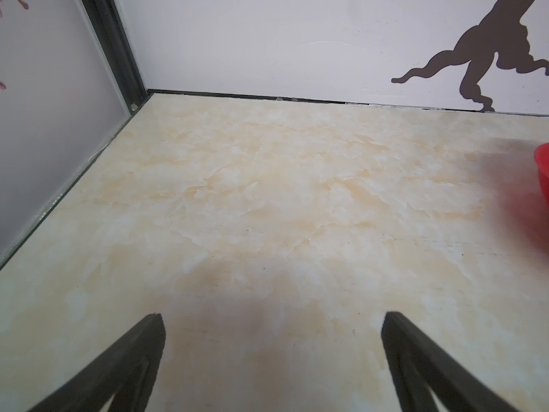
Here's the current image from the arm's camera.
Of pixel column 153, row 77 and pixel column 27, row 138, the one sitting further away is pixel column 153, row 77.
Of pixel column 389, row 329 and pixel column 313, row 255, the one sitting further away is pixel column 313, row 255.
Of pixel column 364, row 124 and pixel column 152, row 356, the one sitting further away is pixel column 364, row 124.
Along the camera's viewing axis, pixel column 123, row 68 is 373 mm out.
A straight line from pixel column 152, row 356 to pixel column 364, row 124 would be 353 mm long.
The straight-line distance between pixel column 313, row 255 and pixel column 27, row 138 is 344 mm.
